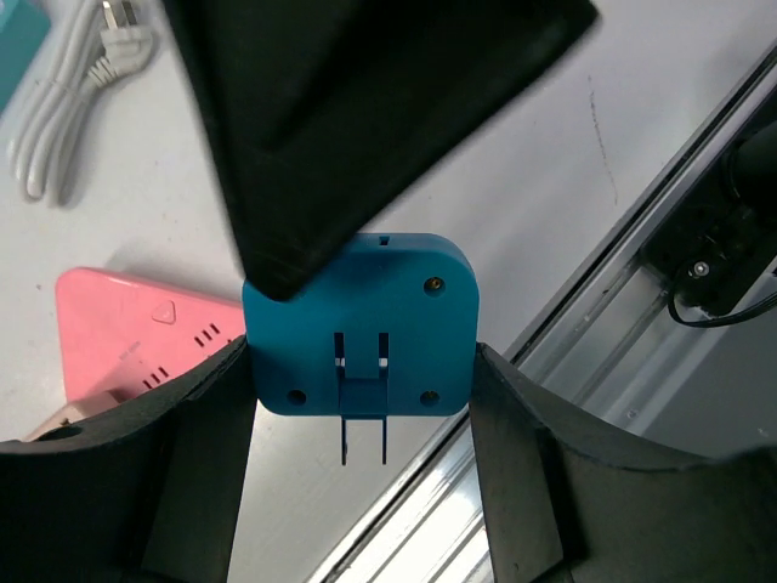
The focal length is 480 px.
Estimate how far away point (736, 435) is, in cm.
31.0
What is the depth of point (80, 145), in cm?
35.7
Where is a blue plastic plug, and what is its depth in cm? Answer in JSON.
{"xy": [373, 343], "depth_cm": 13.1}
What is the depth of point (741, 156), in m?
0.311
